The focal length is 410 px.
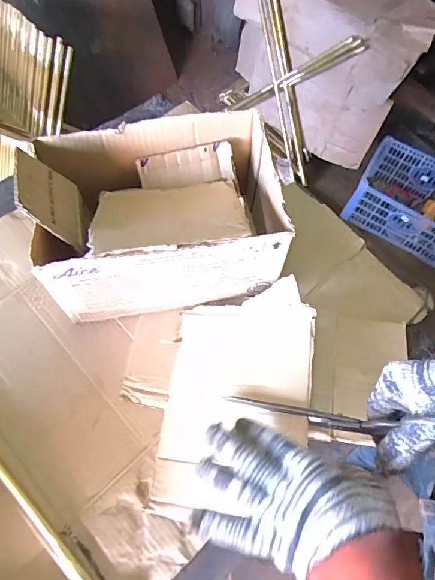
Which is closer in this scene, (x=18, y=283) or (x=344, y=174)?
(x=18, y=283)

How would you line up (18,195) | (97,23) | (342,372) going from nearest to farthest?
(18,195) → (342,372) → (97,23)

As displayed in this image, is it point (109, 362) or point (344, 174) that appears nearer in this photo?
point (109, 362)

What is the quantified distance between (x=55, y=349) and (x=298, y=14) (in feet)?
3.92

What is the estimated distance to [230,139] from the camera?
0.52 metres

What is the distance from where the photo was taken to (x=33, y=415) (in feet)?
1.61

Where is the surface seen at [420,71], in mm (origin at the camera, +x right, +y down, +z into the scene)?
(768, -827, 1546)

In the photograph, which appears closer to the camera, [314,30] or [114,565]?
[114,565]

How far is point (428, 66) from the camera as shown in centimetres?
154.1

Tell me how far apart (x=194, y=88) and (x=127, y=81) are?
252 millimetres

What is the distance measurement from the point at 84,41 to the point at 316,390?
4.689 ft

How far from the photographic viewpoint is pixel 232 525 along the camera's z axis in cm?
36.4

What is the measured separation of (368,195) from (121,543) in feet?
4.10

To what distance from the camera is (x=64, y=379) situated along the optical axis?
1.671 feet

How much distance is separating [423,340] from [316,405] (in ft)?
0.57

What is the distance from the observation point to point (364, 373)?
0.51 m

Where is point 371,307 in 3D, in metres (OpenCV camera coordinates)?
(0.211, 0.023, 0.562)

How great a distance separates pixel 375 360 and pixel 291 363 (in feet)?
0.41

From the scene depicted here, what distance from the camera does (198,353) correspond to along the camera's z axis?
20.28 inches

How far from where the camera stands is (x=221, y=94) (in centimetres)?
152.3

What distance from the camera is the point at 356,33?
3.829 ft

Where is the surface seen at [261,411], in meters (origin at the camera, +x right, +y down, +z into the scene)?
(0.049, 0.135, 0.456)

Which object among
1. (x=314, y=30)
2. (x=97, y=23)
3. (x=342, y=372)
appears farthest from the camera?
(x=97, y=23)
